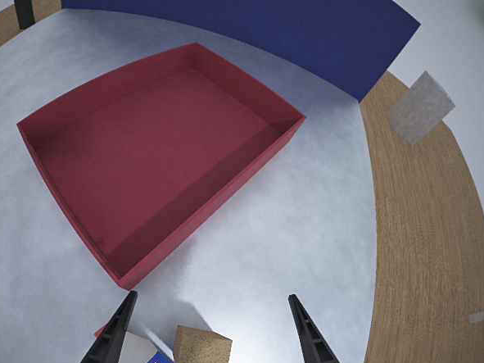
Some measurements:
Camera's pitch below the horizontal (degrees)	54
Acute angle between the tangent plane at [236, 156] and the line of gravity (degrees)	90
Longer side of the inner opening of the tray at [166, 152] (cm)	34.4
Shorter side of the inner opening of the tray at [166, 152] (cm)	25.3
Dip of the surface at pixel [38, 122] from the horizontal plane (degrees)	90
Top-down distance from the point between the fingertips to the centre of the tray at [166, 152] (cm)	23.0
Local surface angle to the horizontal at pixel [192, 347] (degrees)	0
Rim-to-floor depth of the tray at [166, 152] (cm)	6.3
